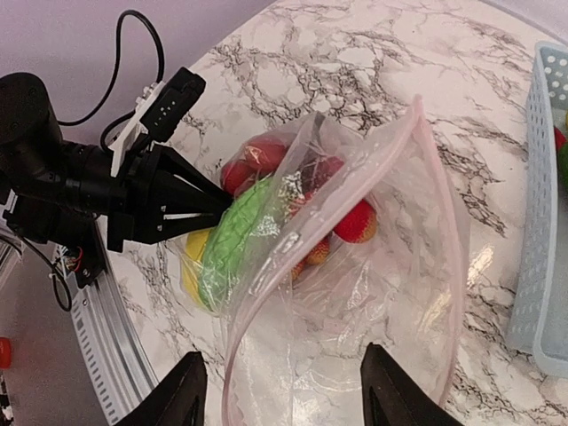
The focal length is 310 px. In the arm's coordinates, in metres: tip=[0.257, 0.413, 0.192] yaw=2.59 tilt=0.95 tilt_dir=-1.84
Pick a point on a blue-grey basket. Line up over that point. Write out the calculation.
Blue-grey basket: at (539, 270)
Spot straight below the gripper: (354, 348)
Gap right in the picture ≈ 0.151 m
Gap up in the picture ≈ 0.034 m
Picture right, in the arm's axes = (cos(yaw), sin(yaw)) = (cos(2.59), sin(2.59)) = (-0.852, 0.524)
Picture up, in the arm's axes = (-sin(yaw), cos(yaw)) = (-0.524, -0.852)
Move = gap right × picture right + gap up × picture up = 0.151 × (-0.852, 0.524) + 0.034 × (-0.524, -0.852) = (-0.146, 0.050) m
Target = tip + move = (0.257, 0.413) + (-0.146, 0.050) = (0.111, 0.463) m
Distance to move = √((-0.146)² + 0.050²) = 0.154 m
Lined up already (within 0.02 m)? 0.154 ≥ 0.02, so no
